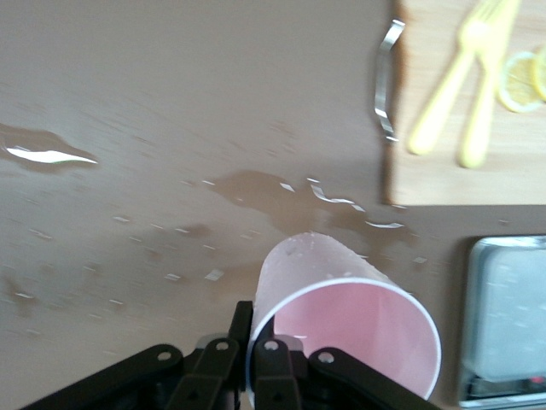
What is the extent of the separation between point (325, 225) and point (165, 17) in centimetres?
23.9

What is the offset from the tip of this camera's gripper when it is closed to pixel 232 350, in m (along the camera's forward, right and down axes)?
(-0.048, -0.005, -0.012)

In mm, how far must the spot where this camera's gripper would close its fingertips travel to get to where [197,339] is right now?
191

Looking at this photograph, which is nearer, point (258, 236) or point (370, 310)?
point (370, 310)

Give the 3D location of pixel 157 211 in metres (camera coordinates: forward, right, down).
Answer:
(0.306, -0.110, 0.003)

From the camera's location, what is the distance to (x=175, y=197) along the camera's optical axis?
1.007 ft

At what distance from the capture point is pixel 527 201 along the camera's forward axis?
0.35 m

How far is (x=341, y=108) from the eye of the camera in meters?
0.32

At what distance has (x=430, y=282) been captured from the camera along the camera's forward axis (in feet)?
1.19

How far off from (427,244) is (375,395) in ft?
0.97

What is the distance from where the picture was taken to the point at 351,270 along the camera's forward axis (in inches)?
5.25

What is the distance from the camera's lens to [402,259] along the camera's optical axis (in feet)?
1.15

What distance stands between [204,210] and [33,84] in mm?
177

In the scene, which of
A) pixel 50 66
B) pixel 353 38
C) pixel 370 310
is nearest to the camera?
pixel 370 310

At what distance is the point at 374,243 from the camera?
344 millimetres

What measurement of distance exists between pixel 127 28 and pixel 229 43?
0.284 ft

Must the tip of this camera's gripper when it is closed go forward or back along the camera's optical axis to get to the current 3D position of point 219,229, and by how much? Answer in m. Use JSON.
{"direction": "forward", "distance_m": 0.153}

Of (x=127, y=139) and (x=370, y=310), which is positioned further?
(x=127, y=139)

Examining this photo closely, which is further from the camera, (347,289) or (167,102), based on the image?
(167,102)

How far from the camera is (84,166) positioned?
291 mm

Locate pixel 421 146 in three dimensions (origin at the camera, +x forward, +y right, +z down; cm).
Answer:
(31.9, 14.1, -6.0)

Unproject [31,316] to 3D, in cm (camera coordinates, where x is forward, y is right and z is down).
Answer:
(30.2, -22.4, 9.9)

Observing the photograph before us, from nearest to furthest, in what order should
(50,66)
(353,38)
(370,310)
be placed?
1. (370,310)
2. (50,66)
3. (353,38)

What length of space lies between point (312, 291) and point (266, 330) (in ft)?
0.27

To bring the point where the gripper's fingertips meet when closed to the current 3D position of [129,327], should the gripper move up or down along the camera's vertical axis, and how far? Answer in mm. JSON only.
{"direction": "down", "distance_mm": 52}

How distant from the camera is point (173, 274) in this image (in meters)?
0.32

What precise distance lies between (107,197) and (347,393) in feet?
0.90
